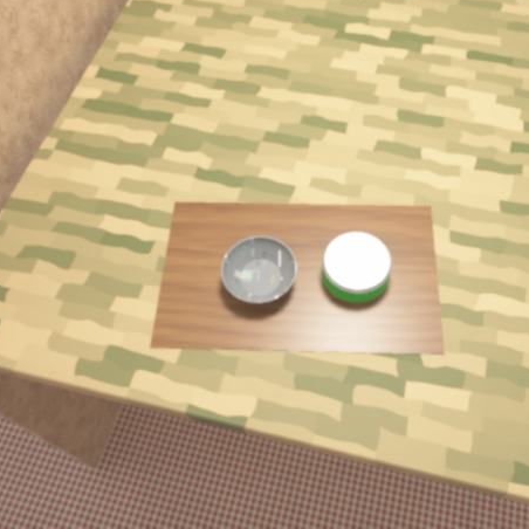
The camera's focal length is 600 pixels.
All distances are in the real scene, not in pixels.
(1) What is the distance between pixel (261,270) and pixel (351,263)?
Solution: 11.5 cm
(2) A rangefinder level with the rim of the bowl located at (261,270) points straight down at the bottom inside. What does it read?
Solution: 2.3 cm
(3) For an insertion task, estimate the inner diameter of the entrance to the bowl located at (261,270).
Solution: 8.7 cm
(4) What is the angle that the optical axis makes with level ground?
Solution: 61°
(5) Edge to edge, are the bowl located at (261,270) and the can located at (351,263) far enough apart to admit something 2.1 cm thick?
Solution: Yes
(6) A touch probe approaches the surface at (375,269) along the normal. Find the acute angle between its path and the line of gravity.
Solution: 0°
